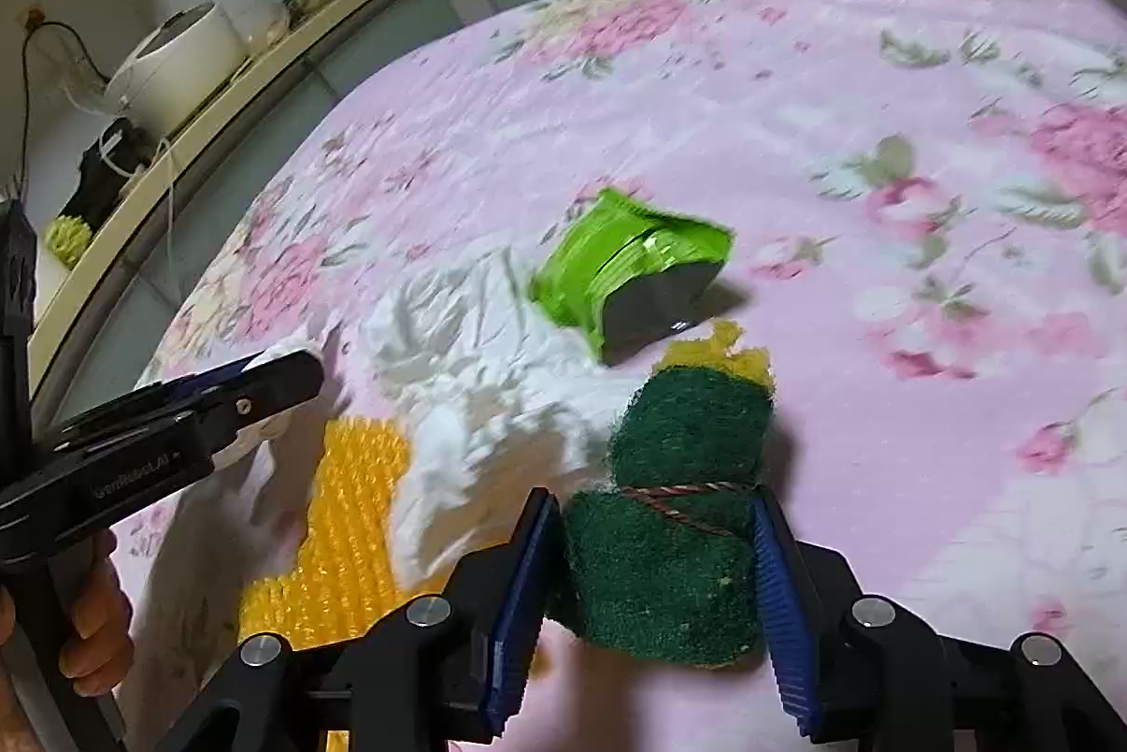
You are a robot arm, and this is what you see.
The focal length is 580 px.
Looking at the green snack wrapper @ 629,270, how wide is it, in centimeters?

4.8 centimeters.

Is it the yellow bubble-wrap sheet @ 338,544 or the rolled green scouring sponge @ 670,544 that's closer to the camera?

The rolled green scouring sponge.

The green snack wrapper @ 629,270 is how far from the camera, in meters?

0.154 meters.

